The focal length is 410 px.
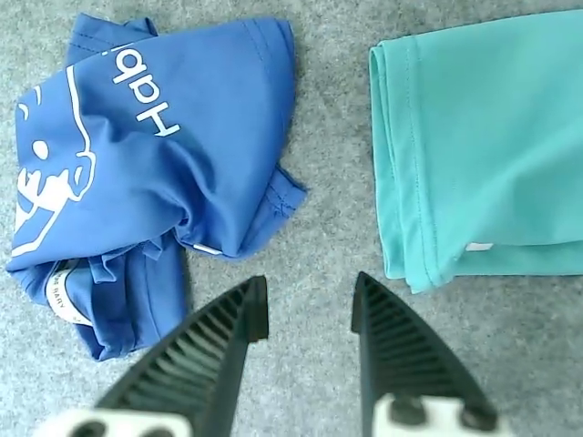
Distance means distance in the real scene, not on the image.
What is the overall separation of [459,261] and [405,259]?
0.106 ft

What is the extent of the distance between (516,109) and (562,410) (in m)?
0.185

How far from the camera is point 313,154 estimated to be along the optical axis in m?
0.253

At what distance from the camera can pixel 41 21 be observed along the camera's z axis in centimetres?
26.6

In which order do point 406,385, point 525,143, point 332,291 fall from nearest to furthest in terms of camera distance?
point 406,385
point 525,143
point 332,291

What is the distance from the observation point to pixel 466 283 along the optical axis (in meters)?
0.250

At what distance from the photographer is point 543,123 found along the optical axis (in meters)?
0.223

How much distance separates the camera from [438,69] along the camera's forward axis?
0.227 m

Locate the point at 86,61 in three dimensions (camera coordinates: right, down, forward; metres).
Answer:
(-0.110, -0.085, 0.222)

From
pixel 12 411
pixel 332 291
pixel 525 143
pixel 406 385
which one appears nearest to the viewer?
pixel 406 385

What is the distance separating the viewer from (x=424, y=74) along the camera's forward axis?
0.227 meters

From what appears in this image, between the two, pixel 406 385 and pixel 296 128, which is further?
pixel 296 128

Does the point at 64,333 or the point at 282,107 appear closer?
the point at 282,107

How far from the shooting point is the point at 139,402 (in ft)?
0.268

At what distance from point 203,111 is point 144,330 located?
147mm

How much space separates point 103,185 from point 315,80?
0.135 metres

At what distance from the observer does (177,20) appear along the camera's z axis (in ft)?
0.834

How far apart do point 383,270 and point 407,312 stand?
0.149 m

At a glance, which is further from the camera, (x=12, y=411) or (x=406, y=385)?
(x=12, y=411)

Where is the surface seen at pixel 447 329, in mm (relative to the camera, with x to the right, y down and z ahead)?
(98, 68, 255)

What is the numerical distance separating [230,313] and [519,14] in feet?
0.762

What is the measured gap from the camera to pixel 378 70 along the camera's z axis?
234mm

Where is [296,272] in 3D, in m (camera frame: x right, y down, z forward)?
(0.004, 0.034, 0.263)
